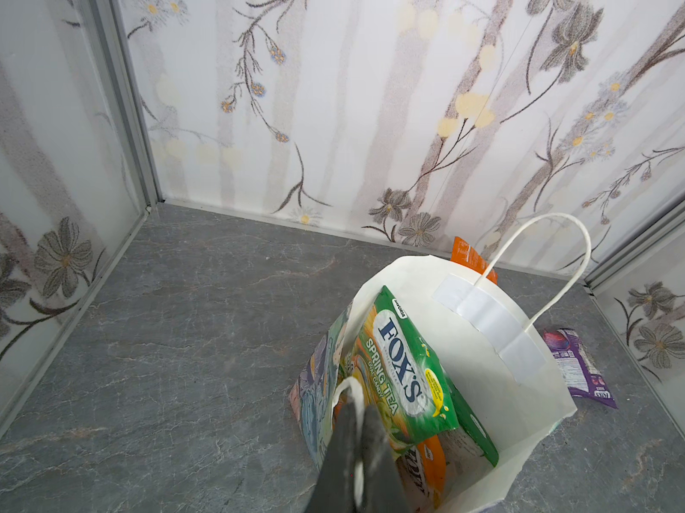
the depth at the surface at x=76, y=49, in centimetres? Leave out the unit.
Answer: 40.5
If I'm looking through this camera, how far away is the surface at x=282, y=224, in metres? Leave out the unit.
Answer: 0.635
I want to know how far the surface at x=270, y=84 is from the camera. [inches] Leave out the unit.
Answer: 18.9
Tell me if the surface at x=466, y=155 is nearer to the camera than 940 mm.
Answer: Yes.
